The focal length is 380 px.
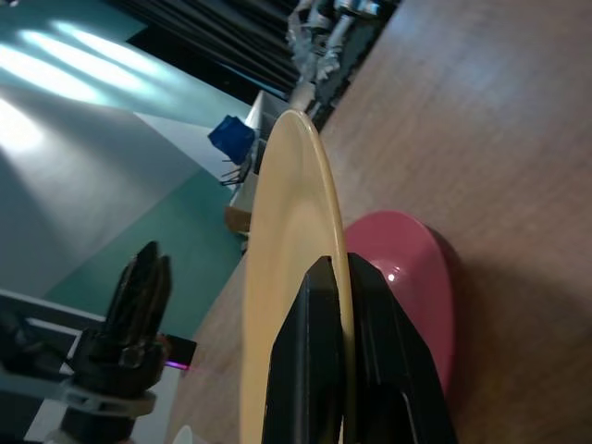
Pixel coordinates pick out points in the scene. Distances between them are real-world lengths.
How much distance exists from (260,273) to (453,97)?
7.67 inches

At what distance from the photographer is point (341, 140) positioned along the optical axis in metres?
0.471

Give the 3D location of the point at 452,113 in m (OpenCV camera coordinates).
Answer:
(0.116, -0.079, 0.276)

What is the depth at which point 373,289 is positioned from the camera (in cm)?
8.1

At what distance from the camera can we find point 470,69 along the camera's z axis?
274 millimetres

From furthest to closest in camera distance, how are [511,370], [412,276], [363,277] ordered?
[412,276] → [511,370] → [363,277]

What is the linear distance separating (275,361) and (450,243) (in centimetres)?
19.3

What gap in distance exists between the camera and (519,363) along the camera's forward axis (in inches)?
6.63

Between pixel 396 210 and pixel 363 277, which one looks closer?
pixel 363 277

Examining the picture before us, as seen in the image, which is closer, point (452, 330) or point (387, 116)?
point (452, 330)

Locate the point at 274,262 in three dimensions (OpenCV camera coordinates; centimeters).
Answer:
(-1.2, 2.4, 21.4)

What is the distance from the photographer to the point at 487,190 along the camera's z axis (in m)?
0.221

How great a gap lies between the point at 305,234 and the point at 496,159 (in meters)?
0.130

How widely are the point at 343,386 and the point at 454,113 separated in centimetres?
25.7

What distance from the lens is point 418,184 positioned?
0.286 metres

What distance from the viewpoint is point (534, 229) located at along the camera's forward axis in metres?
0.185

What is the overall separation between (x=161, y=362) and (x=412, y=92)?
0.329 m

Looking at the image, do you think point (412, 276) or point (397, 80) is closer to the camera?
point (412, 276)

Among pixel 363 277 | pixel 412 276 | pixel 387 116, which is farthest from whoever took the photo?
pixel 387 116

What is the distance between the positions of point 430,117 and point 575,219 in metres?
0.158

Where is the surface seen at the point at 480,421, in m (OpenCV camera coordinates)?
(0.087, 0.095, 0.177)

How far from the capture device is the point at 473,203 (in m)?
0.229

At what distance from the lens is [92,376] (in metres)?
0.291
